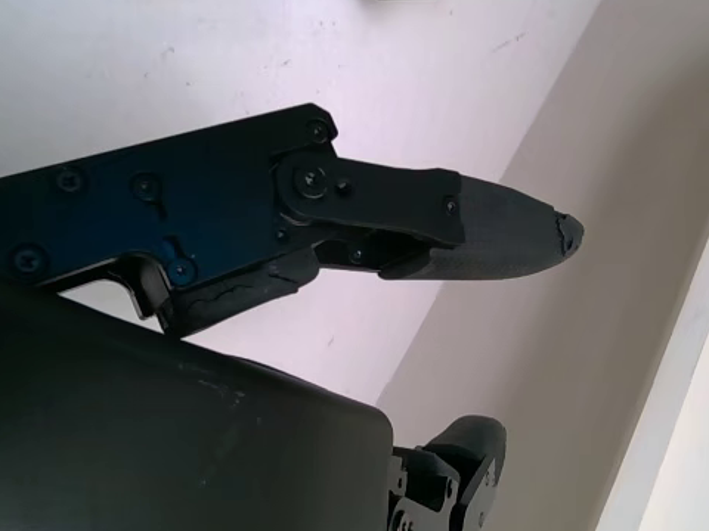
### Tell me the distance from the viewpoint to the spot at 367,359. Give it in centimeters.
around 64.3cm

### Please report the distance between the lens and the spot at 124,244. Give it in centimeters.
around 7.5cm

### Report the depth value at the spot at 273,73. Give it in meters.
around 0.322m

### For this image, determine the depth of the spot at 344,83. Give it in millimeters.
around 380mm

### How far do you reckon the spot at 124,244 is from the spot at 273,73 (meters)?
around 0.269m

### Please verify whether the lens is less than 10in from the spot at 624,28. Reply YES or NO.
NO

